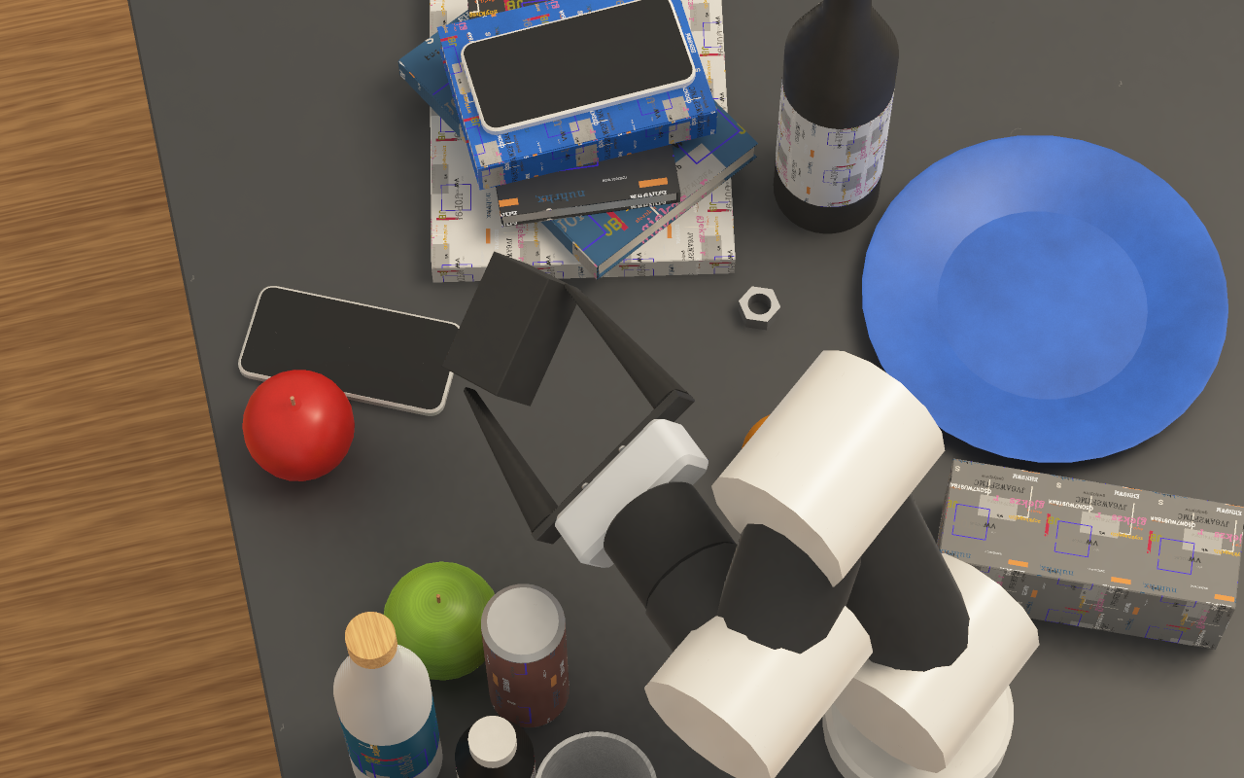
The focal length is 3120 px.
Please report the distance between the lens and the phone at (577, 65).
2.17m
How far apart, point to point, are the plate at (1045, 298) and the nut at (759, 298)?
0.20m
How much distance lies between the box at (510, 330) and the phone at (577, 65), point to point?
0.27m
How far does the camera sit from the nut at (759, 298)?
2.19m
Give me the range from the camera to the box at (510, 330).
1.97m
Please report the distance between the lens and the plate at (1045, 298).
2.19m
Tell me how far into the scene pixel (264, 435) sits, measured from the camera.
2.09m
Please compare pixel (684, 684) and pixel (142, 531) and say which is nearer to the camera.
pixel (684, 684)
